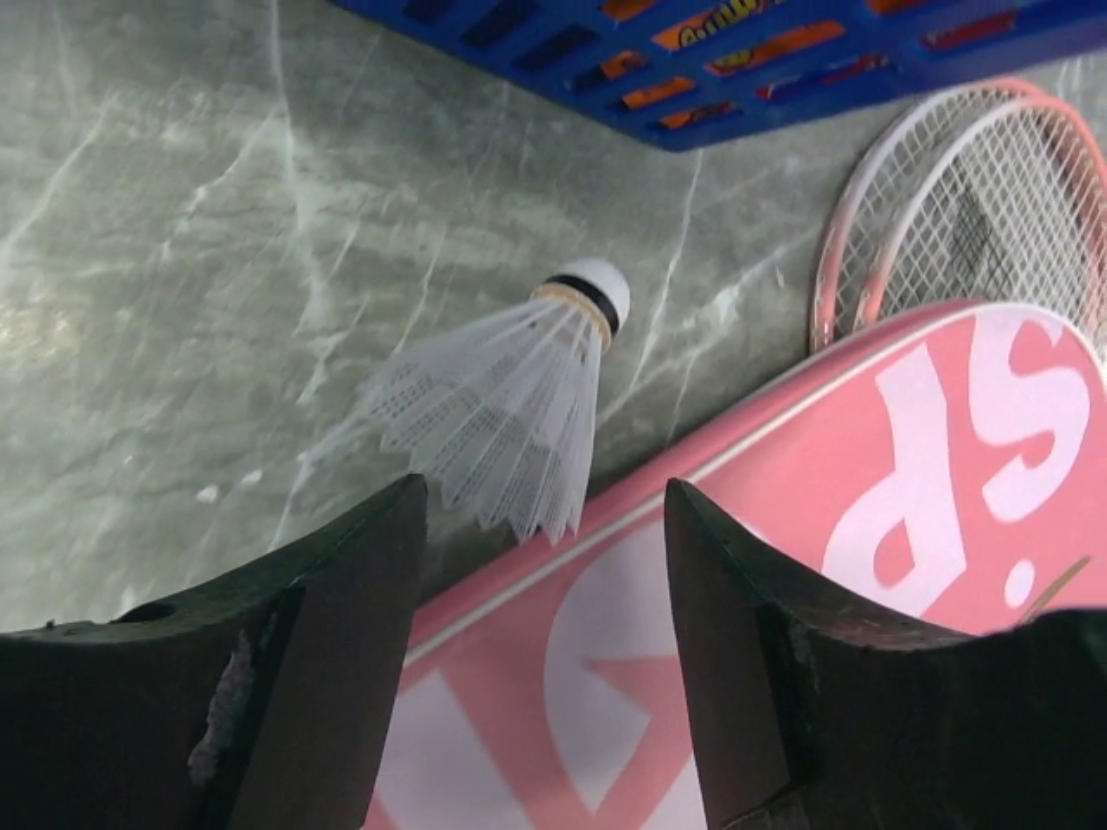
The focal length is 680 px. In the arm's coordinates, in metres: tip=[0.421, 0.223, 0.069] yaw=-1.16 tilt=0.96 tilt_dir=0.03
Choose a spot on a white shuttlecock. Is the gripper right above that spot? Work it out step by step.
White shuttlecock: pixel (505, 459)
Where the gripper would land: (459, 473)
Gap right in the image ≈ 0.011 m
Gap up in the image ≈ 0.004 m
Image right, in the arm's axes = (cos(yaw), sin(yaw)) = (cos(-1.16), sin(-1.16)) = (0.399, -0.917)
Image up, in the arm's axes = (-sin(yaw), cos(yaw)) = (0.917, 0.399)
Move = gap right × image right + gap up × image up = 0.011 × (0.399, -0.917) + 0.004 × (0.917, 0.399) = (0.008, -0.008) m
New position = tip + move = (0.421, 0.223) + (0.008, -0.008) = (0.429, 0.215) m
Distance to move = √(0.008² + (-0.008)²) = 0.011 m
Lined up (within 0.02 m)? 0.011 < 0.02, so yes
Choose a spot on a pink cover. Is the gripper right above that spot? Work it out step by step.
Pink cover: pixel (924, 462)
Where the gripper would land: (459, 473)
Gap right in the image ≈ 0.161 m
Gap up in the image ≈ 0.000 m
Image right, in the arm's axes = (cos(yaw), sin(yaw)) = (cos(-1.16), sin(-1.16)) = (0.399, -0.917)
Image up, in the arm's axes = (-sin(yaw), cos(yaw)) = (0.917, 0.399)
Move = gap right × image right + gap up × image up = 0.161 × (0.399, -0.917) + 0.000 × (0.917, 0.399) = (0.064, -0.148) m
New position = tip + move = (0.421, 0.223) + (0.064, -0.148) = (0.485, 0.075) m
Distance to move = √(0.064² + (-0.148)²) = 0.161 m
Lined up (within 0.02 m)? 0.161 ≥ 0.02, so no
